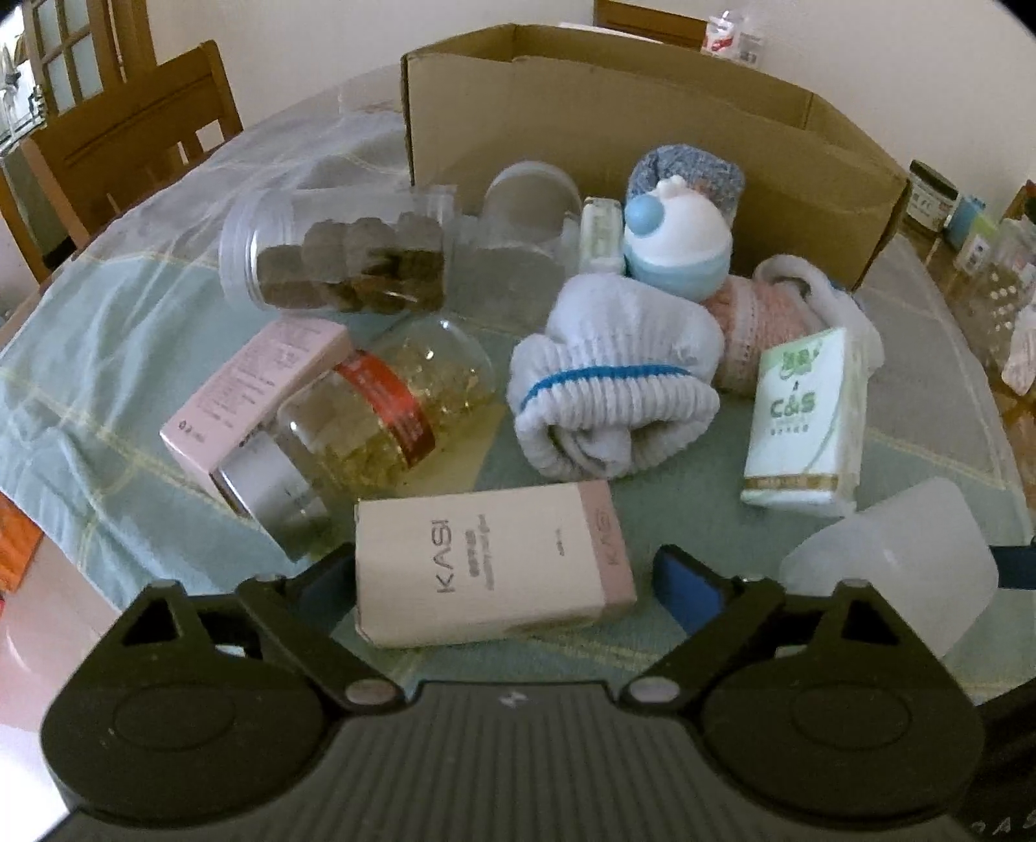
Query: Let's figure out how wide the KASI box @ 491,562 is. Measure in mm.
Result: 43 mm
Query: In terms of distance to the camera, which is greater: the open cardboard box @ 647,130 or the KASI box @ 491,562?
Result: the open cardboard box
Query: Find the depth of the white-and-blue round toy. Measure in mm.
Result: 161 mm
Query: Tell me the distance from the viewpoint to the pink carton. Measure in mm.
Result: 156 mm
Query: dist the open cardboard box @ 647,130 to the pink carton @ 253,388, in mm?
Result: 216 mm
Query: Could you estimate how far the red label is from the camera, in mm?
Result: 141 mm
